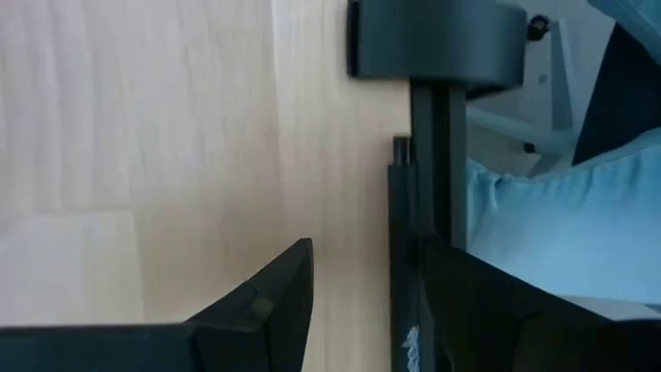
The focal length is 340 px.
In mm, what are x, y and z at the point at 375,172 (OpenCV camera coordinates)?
(15, -6, 116)

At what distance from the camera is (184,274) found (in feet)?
0.362

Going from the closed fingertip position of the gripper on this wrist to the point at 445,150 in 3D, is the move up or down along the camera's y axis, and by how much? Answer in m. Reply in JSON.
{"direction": "up", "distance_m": 0.033}

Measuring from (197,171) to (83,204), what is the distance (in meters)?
0.036

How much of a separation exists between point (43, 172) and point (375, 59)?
108mm

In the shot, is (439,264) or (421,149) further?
(421,149)

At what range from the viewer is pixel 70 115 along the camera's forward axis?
0.329 ft

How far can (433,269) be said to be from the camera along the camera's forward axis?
0.309 feet

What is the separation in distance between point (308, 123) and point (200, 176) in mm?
39

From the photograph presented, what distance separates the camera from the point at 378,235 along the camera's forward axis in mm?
118

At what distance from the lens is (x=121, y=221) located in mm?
106

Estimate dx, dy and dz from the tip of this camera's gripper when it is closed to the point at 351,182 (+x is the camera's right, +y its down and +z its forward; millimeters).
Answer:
(-4, -21, 5)

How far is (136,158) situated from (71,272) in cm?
4.2

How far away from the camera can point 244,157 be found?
109 mm

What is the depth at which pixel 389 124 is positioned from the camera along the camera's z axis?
0.375 ft

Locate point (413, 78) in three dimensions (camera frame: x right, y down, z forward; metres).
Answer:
(0.026, -0.036, 0.109)

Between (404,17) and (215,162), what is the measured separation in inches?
2.97

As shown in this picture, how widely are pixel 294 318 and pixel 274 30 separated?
8.6cm

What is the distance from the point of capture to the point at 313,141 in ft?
0.366

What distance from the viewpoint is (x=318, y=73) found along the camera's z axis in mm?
109

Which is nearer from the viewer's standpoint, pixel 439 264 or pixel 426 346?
pixel 439 264

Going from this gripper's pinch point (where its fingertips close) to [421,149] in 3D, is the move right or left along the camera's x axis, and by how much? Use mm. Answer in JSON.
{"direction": "right", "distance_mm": 20}

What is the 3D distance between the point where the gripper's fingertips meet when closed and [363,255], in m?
0.010

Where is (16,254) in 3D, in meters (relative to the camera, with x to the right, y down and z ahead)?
(-0.098, 0.020, 0.102)
